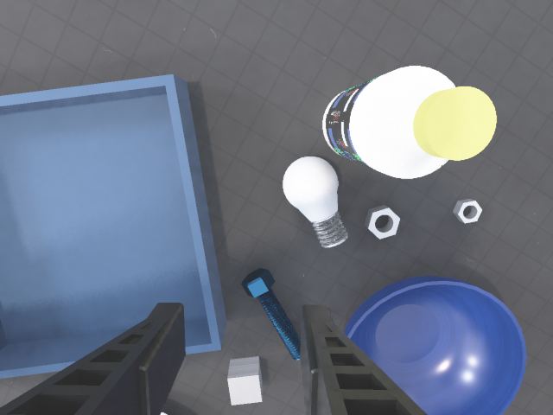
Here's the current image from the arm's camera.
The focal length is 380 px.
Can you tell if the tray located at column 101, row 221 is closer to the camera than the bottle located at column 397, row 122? Nope
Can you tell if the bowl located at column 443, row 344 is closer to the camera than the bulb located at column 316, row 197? Nope
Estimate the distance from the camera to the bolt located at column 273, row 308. 34.3 centimeters
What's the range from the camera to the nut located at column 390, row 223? 34.1 centimeters
